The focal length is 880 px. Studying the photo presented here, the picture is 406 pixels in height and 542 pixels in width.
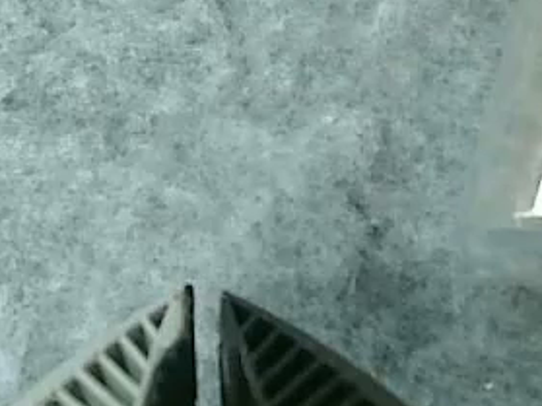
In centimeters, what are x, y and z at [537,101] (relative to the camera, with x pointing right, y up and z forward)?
(4.4, 1.7, 14.4)

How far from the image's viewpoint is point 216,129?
150 mm

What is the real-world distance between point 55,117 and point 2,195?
0.053ft

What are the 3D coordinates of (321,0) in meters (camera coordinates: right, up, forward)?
(0.009, 0.035, 0.153)

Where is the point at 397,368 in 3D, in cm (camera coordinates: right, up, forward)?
(2.0, -2.7, 14.0)

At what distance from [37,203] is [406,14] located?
0.071 meters

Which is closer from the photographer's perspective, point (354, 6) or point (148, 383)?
point (148, 383)

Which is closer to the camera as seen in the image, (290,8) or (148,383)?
(148,383)

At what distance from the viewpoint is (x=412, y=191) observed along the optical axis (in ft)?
0.476

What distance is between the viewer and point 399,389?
140 millimetres

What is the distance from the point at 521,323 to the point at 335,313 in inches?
1.18

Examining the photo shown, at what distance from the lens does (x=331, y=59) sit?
151mm

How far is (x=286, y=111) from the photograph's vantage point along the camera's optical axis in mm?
150

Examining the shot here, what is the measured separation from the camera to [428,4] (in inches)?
5.97

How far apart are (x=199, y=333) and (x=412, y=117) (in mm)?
51

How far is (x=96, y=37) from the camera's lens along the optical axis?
0.509 feet

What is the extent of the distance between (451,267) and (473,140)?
2.2 cm

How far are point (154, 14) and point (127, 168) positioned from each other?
0.028 metres

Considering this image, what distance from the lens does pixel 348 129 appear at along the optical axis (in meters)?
0.148

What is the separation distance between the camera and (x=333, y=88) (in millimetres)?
150
